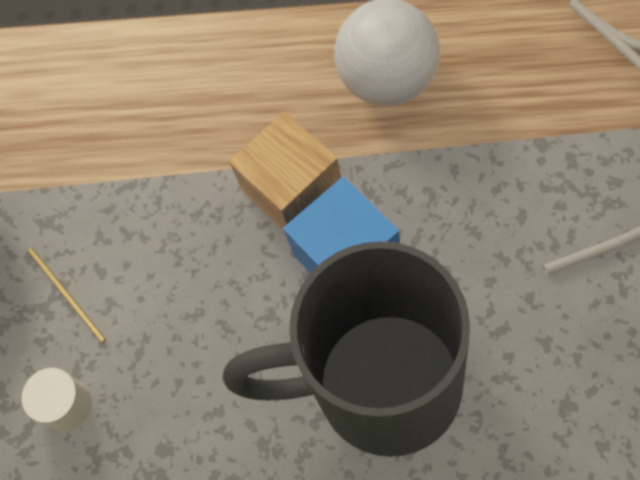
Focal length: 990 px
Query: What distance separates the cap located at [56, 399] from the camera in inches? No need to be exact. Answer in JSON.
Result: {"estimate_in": 19}
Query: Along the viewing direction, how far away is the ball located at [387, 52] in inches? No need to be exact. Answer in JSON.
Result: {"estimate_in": 20}
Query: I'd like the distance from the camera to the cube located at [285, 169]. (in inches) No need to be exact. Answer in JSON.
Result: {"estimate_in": 20}
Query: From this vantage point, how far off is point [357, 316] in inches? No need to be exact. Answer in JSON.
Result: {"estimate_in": 19}
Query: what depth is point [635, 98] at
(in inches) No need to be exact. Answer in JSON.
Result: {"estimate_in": 21}
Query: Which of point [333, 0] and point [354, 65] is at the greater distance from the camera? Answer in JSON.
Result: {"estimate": "point [333, 0]"}
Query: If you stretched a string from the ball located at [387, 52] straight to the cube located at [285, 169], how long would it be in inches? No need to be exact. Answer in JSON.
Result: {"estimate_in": 3}
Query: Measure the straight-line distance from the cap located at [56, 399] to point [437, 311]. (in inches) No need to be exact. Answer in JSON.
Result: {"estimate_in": 8}
